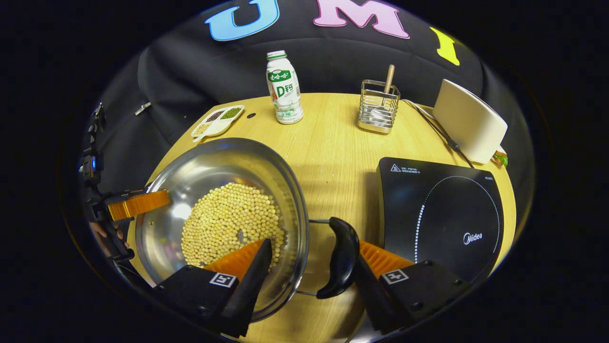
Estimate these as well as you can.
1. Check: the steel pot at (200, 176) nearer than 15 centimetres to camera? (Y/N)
N
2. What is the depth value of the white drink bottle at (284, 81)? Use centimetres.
About 24.5 centimetres
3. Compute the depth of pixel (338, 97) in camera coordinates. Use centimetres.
About 41.3 centimetres
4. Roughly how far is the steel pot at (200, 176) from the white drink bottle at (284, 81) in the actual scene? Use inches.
About 10.0 inches
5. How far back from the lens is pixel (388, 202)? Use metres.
About 0.141 metres
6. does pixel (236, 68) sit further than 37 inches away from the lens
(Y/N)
N
